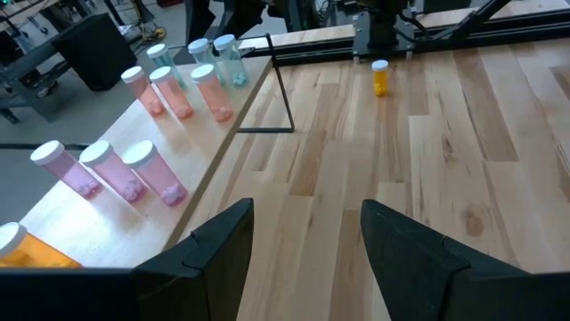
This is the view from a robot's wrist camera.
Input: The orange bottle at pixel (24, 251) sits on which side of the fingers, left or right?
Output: Left for the orange bottle at pixel (24, 251).
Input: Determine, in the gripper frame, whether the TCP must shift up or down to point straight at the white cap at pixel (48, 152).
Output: It's down in the gripper's frame.
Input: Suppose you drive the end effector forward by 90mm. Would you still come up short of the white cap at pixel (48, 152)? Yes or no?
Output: yes
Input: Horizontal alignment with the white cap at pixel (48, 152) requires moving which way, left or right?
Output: I'd say left.
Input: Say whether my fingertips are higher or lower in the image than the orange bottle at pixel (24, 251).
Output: In the image, the fingertips appear higher than the orange bottle at pixel (24, 251).
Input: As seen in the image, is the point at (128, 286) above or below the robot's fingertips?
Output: The point at (128, 286) appears below the robot's fingertips in the image.
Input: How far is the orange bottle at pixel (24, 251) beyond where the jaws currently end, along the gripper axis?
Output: 6.8cm.
